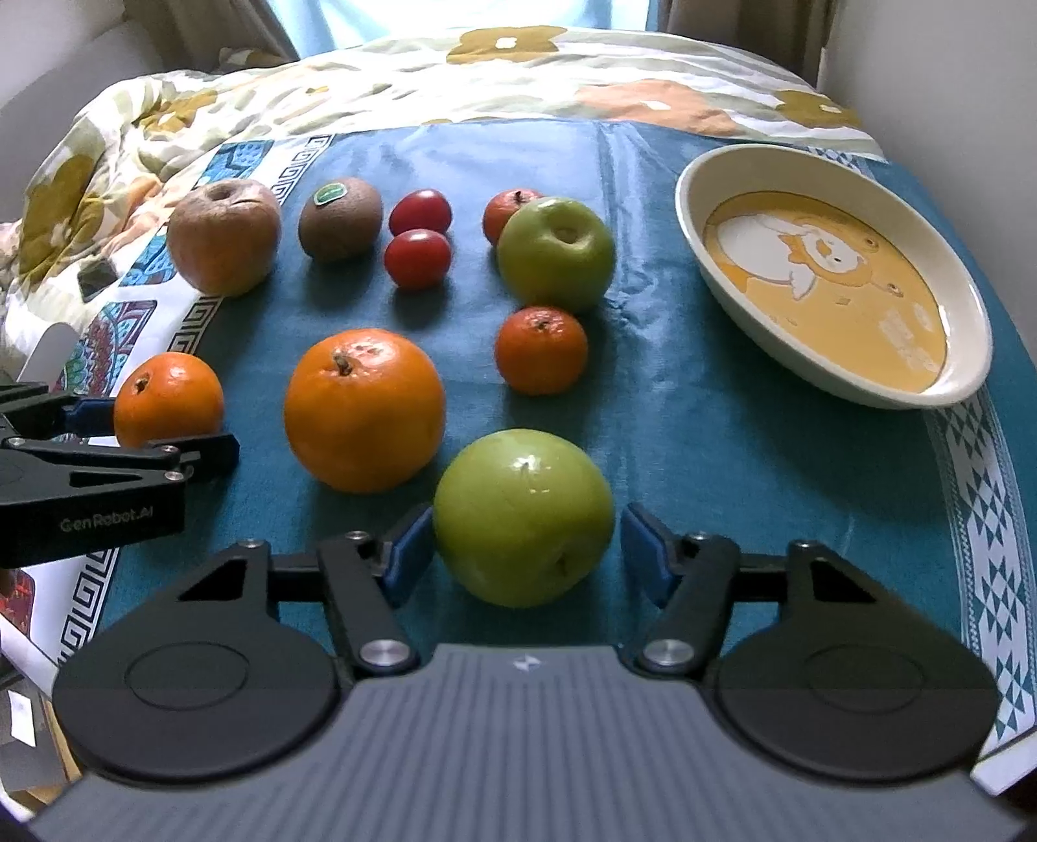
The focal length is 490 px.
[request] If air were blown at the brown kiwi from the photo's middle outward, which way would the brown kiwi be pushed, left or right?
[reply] left
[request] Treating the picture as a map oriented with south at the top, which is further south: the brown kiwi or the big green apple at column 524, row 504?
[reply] the brown kiwi
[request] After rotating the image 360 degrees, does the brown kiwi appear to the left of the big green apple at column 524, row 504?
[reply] yes
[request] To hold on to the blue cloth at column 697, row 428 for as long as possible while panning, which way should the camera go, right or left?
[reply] right
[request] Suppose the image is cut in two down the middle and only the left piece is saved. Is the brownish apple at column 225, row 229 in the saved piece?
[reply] yes
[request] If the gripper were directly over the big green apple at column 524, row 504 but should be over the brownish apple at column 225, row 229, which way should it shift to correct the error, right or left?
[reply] left
